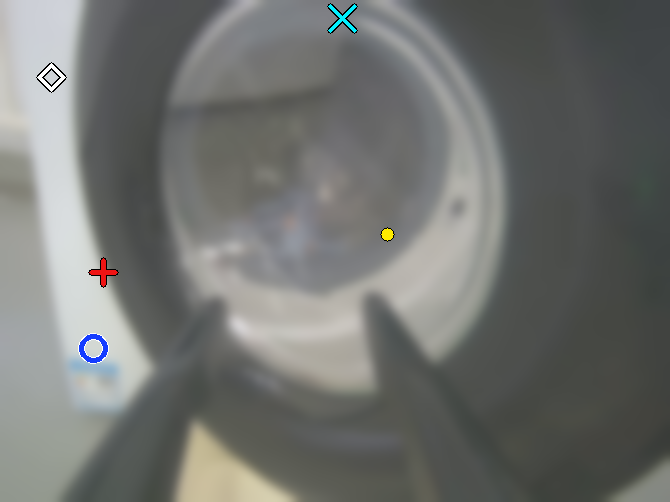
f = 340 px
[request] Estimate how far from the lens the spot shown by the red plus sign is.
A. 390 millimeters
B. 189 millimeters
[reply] A.
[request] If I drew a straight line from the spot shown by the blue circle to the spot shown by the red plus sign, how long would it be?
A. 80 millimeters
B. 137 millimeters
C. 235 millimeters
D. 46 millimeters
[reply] B.
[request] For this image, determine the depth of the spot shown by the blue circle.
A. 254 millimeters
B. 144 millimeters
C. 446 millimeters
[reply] C.
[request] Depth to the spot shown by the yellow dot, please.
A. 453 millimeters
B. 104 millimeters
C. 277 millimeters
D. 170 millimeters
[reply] A.
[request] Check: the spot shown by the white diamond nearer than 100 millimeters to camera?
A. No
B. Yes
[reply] A.
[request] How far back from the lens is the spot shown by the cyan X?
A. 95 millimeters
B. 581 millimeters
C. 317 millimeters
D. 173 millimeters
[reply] C.
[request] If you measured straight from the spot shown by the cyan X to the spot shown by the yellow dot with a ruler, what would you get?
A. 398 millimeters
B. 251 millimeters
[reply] B.
